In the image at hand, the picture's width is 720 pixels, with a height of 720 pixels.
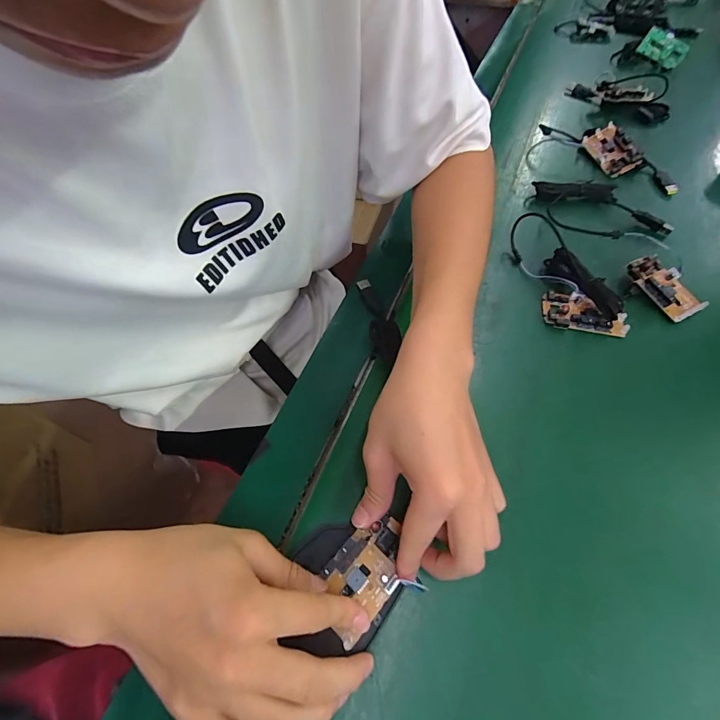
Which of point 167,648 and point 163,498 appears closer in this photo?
point 167,648

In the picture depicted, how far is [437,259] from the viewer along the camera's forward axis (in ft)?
0.934

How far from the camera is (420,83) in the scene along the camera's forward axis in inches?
10.71

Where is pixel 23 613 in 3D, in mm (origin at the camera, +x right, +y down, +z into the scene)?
(-176, 132, 191)

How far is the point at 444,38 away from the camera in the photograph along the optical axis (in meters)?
0.270

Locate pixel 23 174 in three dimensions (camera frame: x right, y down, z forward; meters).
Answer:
(-0.146, -0.080, 0.159)

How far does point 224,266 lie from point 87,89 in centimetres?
13.1

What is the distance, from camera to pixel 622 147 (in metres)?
0.526

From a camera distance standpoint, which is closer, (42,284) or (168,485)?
(42,284)

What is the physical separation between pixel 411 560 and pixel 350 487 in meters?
0.080

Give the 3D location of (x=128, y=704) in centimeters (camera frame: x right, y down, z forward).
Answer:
(-14.5, 21.6, 23.0)

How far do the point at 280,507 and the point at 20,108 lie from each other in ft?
0.870

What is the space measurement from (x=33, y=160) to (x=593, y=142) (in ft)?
2.210

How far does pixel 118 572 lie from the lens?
20.4cm

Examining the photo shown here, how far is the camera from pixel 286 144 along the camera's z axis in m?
0.246

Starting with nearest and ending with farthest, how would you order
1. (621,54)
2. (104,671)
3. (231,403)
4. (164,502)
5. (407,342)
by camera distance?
(407,342), (231,403), (104,671), (621,54), (164,502)

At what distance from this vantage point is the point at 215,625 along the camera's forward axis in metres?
0.187

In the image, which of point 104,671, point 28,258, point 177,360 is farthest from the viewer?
point 104,671

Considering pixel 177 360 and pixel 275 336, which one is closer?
pixel 177 360

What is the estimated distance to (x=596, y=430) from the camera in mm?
374

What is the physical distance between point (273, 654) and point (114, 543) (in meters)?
0.110

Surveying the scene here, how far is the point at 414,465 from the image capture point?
0.223m

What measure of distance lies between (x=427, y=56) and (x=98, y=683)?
2.692ft
